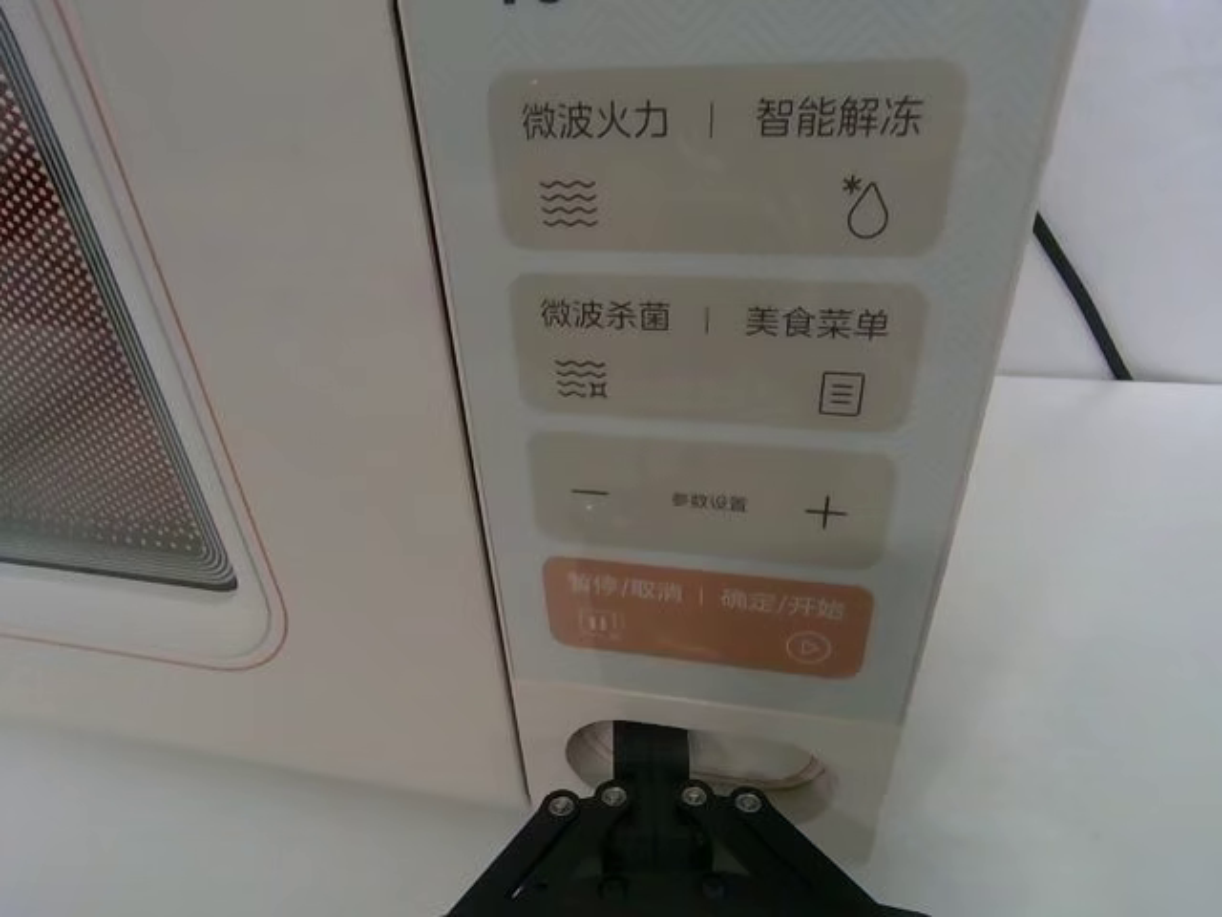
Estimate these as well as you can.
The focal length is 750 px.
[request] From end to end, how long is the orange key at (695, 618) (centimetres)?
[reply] 6.0 cm
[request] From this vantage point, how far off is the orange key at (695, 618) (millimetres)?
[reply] 139 mm
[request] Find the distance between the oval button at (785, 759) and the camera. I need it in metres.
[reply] 0.158 m
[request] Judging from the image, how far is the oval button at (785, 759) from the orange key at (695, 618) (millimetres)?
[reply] 44 mm
